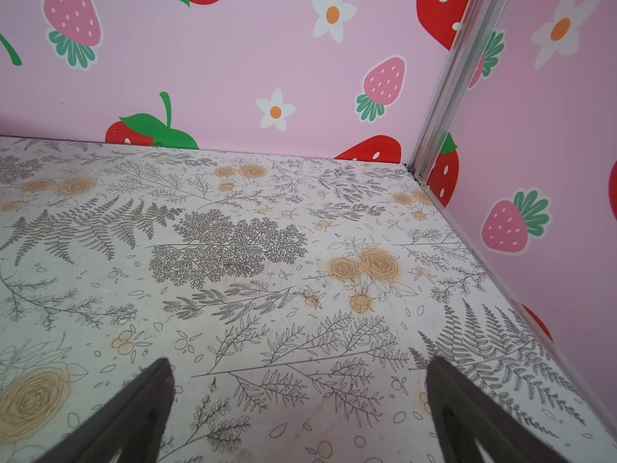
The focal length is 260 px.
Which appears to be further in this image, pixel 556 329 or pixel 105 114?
pixel 105 114

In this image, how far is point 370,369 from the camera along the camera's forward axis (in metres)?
0.20

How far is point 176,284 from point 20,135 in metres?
0.43

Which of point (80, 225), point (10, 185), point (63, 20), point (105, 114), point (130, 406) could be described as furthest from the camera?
point (105, 114)

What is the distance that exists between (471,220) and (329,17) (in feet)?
1.12

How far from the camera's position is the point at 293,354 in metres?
0.20

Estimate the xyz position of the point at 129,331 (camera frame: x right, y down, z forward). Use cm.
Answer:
(-13.3, 6.9, 19.0)

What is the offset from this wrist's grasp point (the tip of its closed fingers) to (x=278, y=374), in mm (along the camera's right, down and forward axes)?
(-17, 45, 88)

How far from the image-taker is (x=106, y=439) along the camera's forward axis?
0.208 feet

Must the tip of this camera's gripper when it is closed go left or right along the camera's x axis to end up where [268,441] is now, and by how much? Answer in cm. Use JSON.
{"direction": "left", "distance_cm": 2.0}

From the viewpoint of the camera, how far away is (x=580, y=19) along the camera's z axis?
0.26 metres

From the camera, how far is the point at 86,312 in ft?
0.64

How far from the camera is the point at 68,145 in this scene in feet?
1.20

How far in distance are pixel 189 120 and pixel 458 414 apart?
46.8cm

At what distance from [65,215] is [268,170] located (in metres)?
0.24

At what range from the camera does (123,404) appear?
0.232 feet

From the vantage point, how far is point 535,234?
0.987 ft

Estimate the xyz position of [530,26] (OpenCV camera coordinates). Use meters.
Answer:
(0.262, -0.227, 0.310)

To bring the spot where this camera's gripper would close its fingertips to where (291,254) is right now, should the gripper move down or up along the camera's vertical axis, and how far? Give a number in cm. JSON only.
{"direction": "up", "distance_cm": 2.7}

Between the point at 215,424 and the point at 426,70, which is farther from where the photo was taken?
the point at 426,70

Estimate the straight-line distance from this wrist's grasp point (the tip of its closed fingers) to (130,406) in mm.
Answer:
51

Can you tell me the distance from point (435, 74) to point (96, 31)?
49.9 cm

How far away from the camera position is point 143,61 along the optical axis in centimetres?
36.3

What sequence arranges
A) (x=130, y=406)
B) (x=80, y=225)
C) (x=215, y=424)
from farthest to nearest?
(x=80, y=225) > (x=215, y=424) > (x=130, y=406)

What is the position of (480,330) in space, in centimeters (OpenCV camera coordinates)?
(15.0, 8.1, 23.3)

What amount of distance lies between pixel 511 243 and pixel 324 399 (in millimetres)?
299

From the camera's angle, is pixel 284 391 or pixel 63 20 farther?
pixel 63 20
